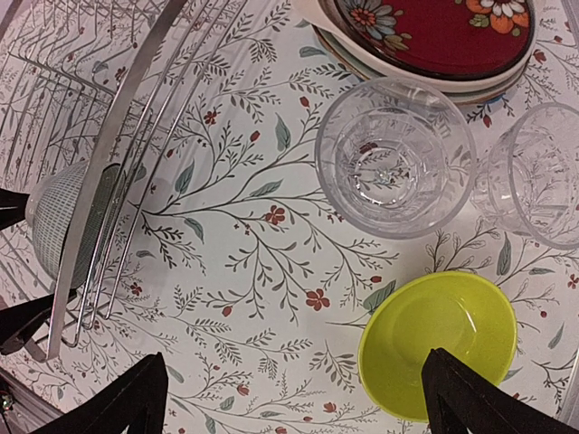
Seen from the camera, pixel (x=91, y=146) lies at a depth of 29.3cm.
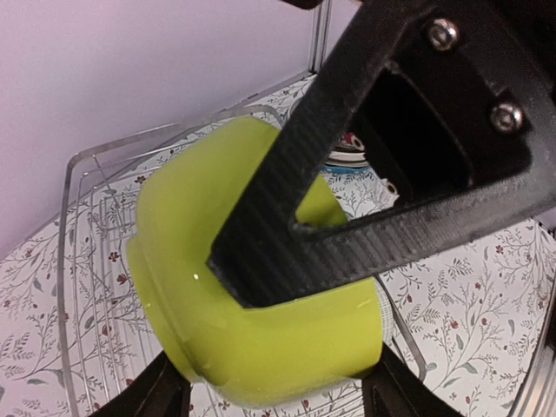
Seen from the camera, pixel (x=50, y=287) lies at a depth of 34.0cm.
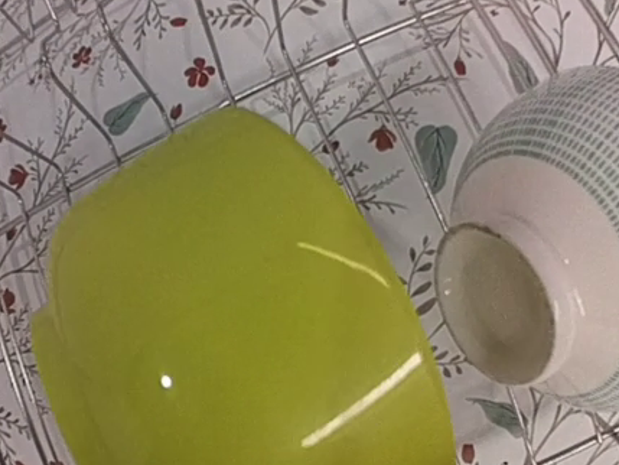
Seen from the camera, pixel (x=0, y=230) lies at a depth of 25.5cm.
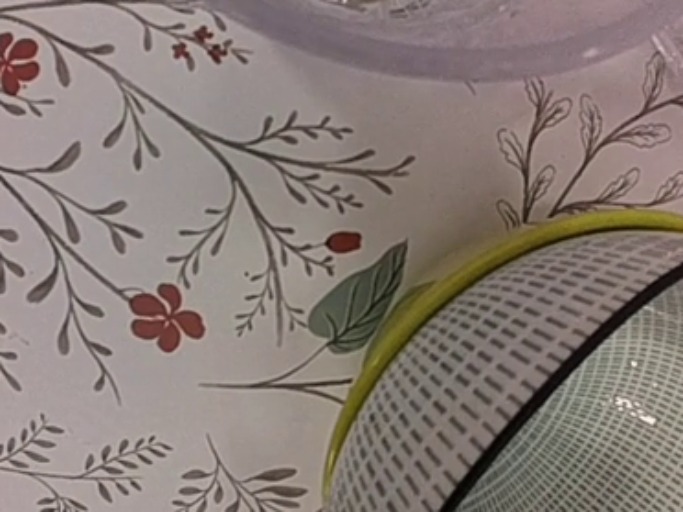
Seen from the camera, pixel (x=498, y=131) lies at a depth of 15.0cm.
